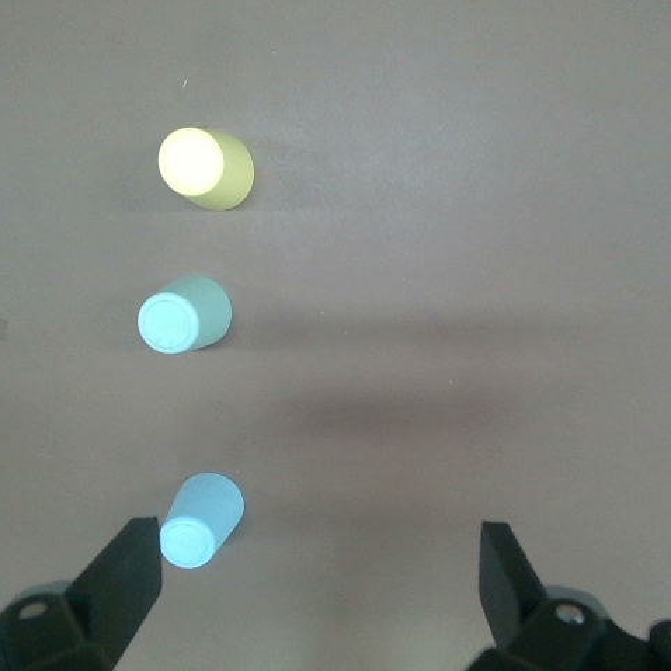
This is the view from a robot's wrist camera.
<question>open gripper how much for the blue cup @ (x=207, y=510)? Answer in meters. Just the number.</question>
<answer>0.064</answer>
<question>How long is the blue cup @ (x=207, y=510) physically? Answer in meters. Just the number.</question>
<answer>0.101</answer>
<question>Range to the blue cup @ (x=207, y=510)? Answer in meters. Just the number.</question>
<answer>0.544</answer>
